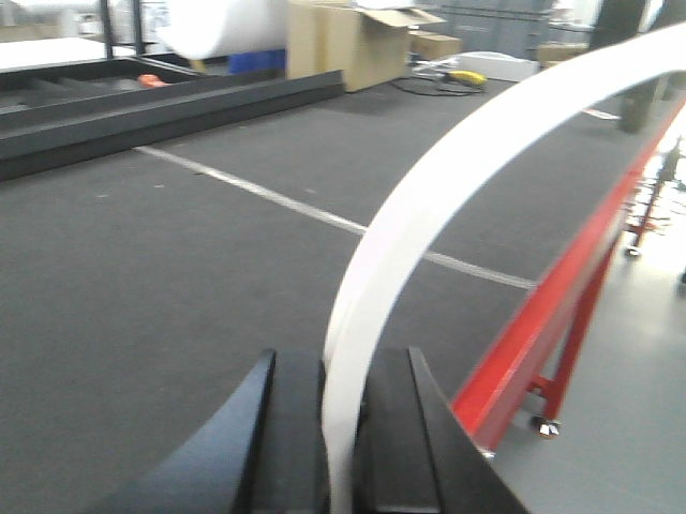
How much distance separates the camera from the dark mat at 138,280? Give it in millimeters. About 710 mm from the camera.
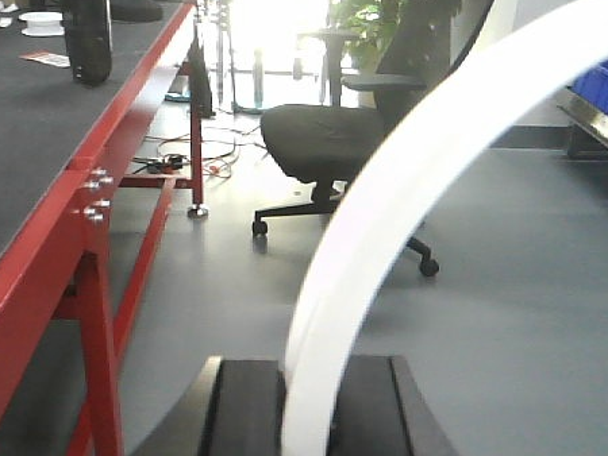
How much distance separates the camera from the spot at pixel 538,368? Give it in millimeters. About 1789 mm from the camera.
